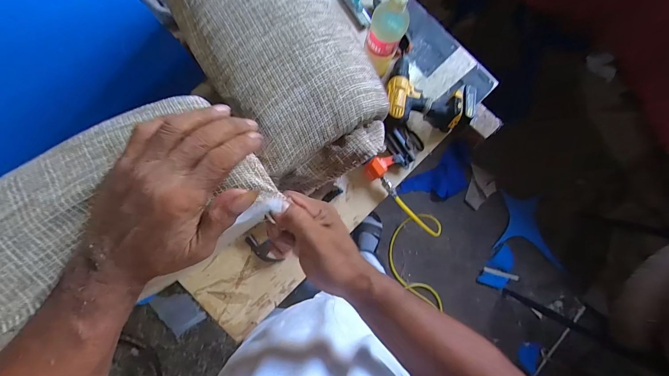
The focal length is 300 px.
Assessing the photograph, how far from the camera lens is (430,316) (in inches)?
11.91

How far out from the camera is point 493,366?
0.956ft

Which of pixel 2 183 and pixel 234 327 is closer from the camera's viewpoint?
pixel 2 183

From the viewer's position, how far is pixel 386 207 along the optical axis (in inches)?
48.72

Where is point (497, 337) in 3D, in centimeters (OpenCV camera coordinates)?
(64.5, 59.2, 119.1)

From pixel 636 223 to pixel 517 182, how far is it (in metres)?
0.430

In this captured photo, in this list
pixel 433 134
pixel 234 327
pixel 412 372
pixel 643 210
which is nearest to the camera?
pixel 412 372

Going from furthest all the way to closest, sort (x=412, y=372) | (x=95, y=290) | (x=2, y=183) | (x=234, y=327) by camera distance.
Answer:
(x=234, y=327)
(x=412, y=372)
(x=2, y=183)
(x=95, y=290)

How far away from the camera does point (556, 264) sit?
1268mm

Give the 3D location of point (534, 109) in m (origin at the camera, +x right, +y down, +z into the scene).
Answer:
(0.857, -0.335, 1.293)

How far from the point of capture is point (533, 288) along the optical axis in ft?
4.094

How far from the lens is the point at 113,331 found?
0.240m

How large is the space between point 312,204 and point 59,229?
21.6cm

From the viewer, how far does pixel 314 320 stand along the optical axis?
44.6 centimetres

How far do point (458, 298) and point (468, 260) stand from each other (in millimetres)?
161

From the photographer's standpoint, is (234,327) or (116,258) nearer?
(116,258)

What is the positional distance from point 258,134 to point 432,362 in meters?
0.282

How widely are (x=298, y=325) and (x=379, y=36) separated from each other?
570mm

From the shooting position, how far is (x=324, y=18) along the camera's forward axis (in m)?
0.326

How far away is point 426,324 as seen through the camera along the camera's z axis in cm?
29.6

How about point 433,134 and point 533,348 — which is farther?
point 533,348

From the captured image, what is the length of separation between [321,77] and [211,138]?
0.130 m

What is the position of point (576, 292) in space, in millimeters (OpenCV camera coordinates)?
(1048, 454, 1309)
